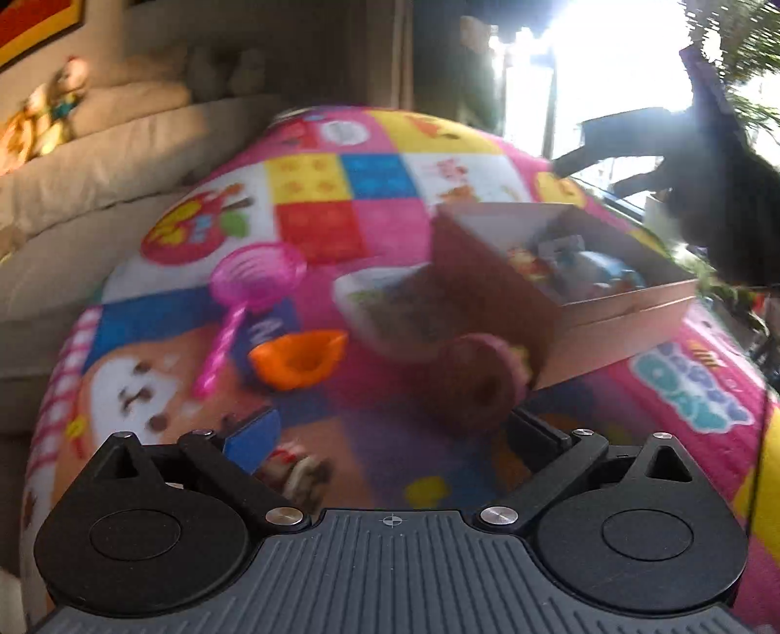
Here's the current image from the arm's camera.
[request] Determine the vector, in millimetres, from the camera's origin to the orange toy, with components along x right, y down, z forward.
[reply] (-57, 24, 229)
